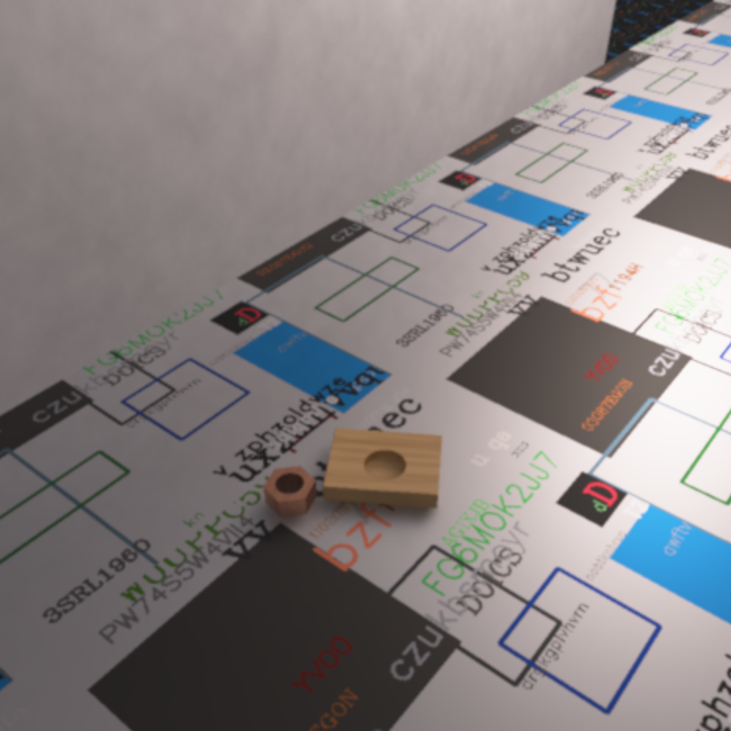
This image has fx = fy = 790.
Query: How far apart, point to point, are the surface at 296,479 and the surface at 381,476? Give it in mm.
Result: 49 mm
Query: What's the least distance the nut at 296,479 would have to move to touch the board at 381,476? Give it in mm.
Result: 4 mm
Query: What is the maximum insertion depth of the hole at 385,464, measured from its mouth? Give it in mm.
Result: 6 mm
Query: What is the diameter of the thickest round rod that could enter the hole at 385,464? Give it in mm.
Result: 25 mm
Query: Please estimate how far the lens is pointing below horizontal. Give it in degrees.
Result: 38 deg
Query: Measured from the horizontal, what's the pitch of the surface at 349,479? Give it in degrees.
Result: 1 deg
